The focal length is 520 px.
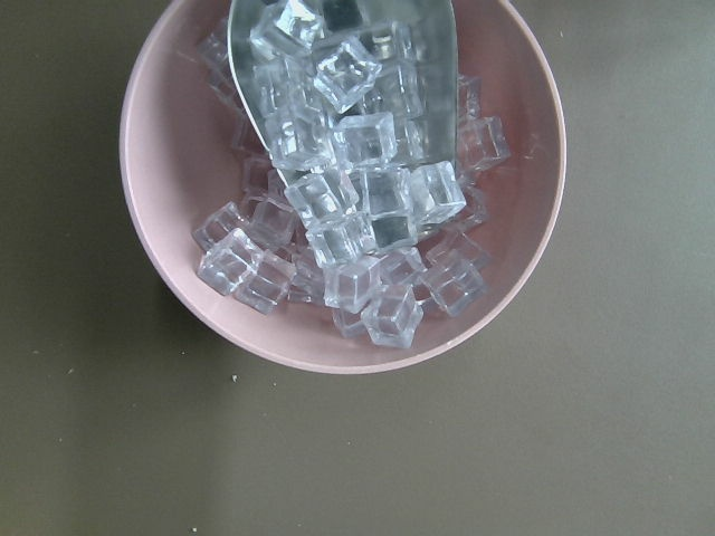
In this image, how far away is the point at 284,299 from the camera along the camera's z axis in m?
0.27

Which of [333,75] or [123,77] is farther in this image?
[123,77]

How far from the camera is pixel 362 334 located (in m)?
0.26

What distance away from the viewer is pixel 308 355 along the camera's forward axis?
240 mm

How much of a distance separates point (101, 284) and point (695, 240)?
386 millimetres

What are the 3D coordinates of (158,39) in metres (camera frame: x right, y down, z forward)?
(-0.086, -0.097, 0.222)

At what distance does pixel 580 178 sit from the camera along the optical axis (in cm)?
33.8

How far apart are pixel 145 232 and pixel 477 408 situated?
9.12 inches

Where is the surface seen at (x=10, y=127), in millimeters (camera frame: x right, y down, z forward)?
(-209, -83, 308)

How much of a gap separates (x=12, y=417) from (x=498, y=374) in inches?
12.00

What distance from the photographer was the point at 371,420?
33.3 cm

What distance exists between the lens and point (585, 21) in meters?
0.33

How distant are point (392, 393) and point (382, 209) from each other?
0.15 m

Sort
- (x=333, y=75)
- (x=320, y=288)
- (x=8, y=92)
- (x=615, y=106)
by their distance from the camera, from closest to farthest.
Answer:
(x=333, y=75), (x=320, y=288), (x=8, y=92), (x=615, y=106)

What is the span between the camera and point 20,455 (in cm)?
31.5

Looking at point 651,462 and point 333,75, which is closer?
point 333,75

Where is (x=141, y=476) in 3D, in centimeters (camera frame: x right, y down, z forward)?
(-13.6, 13.1, 32.2)

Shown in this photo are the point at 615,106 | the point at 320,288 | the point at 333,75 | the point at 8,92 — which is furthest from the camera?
the point at 615,106

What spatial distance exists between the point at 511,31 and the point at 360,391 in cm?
22.2

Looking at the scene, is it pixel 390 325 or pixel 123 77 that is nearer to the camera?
pixel 390 325

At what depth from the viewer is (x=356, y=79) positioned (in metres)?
0.23

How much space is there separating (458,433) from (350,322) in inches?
5.19

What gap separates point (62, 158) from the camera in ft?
1.02
